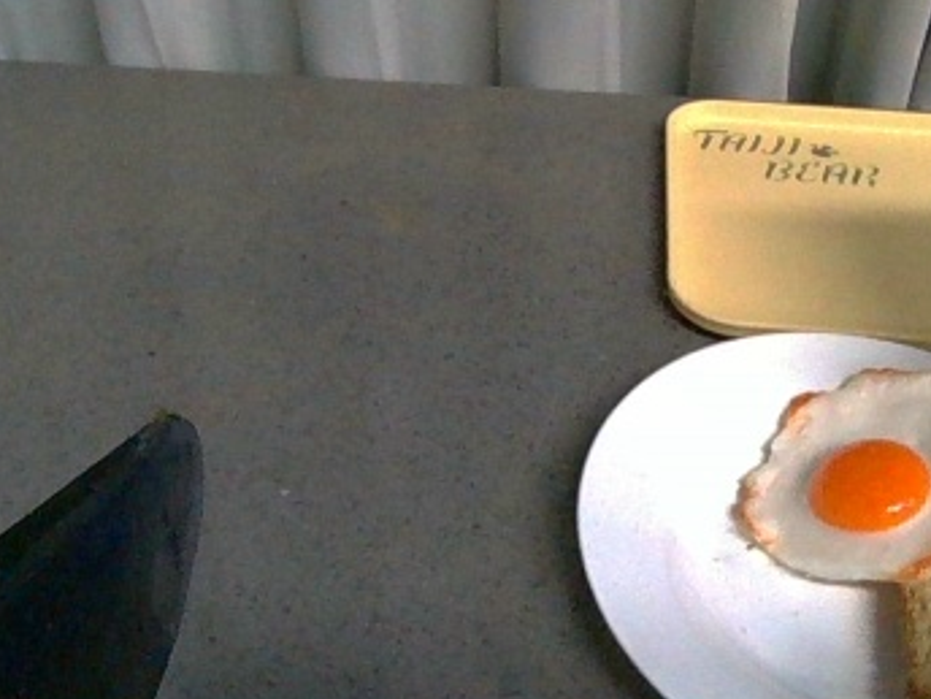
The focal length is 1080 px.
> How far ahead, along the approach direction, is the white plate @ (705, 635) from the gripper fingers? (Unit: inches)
The white plate @ (705, 635): 6.3 in.
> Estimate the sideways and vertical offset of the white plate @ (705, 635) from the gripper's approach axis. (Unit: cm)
Go 4.9 cm right and 22.1 cm down.
